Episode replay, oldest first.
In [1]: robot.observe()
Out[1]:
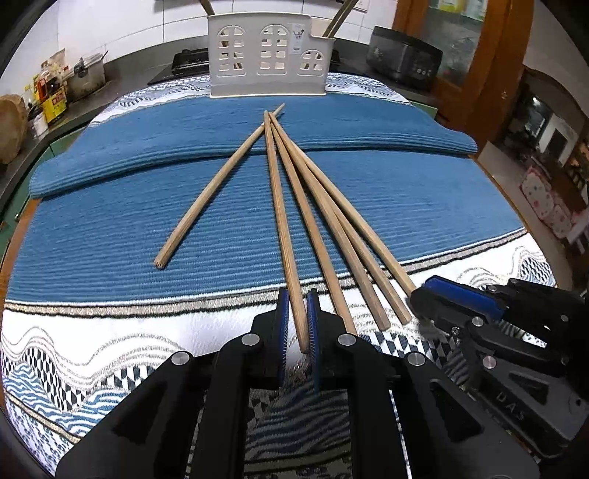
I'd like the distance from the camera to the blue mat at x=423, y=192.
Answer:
206 mm.
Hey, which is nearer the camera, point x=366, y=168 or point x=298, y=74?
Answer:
Point x=366, y=168.
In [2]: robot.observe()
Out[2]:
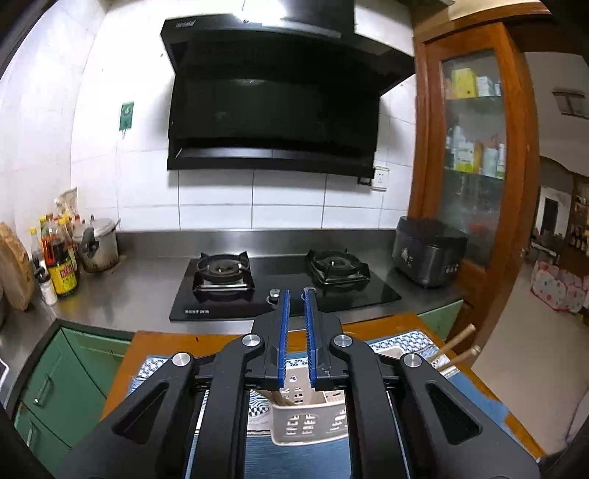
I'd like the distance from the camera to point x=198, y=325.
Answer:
527 mm.
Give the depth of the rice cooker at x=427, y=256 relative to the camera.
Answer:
746 mm.
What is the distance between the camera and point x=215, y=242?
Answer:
944 mm.
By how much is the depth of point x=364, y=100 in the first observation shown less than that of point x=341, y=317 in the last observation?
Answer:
278 mm.
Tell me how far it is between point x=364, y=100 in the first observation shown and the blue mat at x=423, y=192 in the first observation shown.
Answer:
242 mm.
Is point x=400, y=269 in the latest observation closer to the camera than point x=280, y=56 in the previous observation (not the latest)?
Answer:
No.
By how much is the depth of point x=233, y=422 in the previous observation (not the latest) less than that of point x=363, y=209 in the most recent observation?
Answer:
1056 mm.
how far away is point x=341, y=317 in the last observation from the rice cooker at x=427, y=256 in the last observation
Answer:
411 mm.
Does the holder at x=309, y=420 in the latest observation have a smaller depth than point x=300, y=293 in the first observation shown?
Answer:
No.
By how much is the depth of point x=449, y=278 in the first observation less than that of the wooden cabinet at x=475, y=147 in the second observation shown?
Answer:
598 mm.
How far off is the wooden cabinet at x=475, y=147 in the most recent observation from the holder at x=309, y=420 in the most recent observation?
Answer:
1161 mm.
